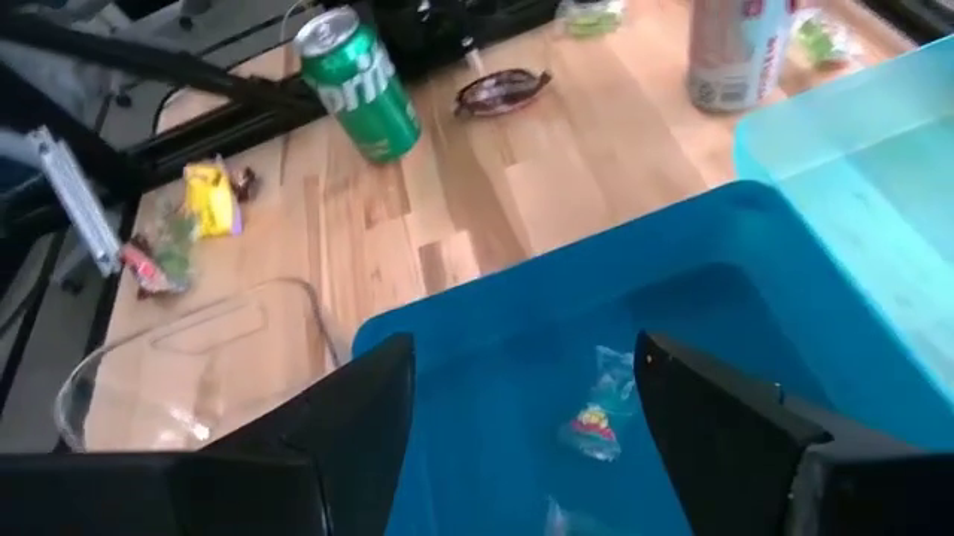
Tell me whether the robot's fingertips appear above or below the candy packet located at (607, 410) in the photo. Above
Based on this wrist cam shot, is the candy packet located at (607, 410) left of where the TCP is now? No
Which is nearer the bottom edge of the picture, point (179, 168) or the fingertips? The fingertips
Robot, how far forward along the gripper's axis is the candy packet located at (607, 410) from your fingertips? ~0.145 m
